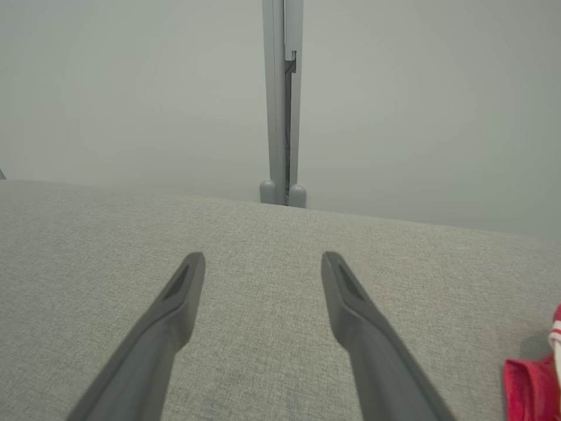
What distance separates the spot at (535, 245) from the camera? 30.8 cm.
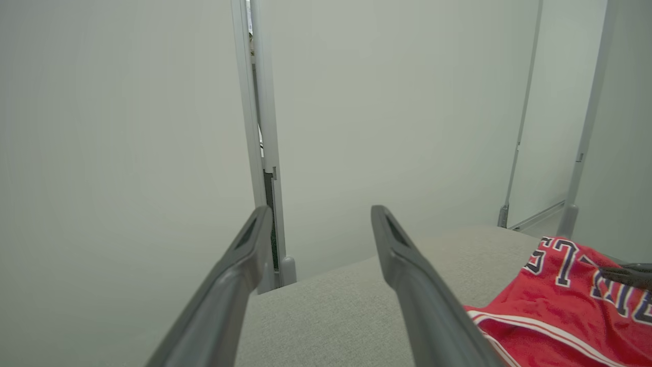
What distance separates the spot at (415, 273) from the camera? 7.1 cm.
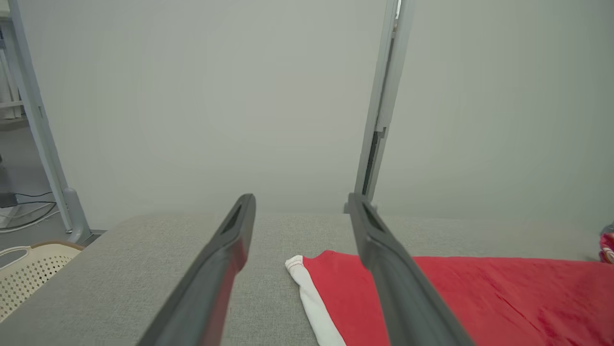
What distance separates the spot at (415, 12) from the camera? 59.6 cm.
